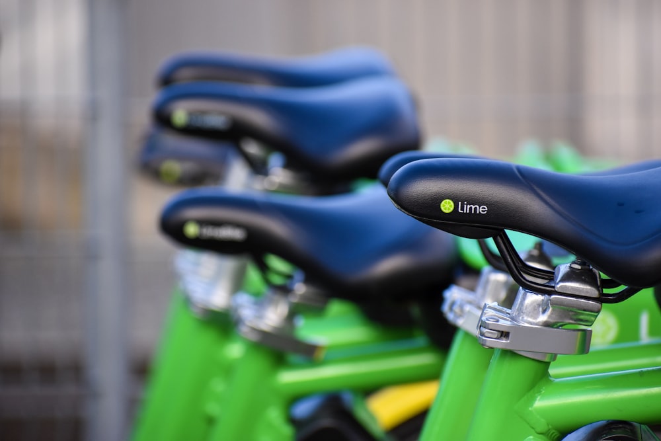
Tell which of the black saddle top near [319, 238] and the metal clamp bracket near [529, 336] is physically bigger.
black saddle top
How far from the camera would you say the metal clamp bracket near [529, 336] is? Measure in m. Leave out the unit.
0.826
